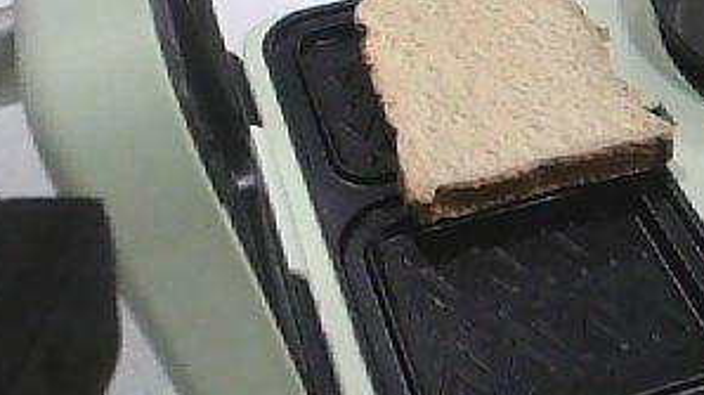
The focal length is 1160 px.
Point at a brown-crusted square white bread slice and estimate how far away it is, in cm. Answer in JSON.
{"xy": [502, 95], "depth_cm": 46.8}
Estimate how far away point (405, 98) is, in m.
0.471
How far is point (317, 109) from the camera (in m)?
0.492
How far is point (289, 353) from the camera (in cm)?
28.8
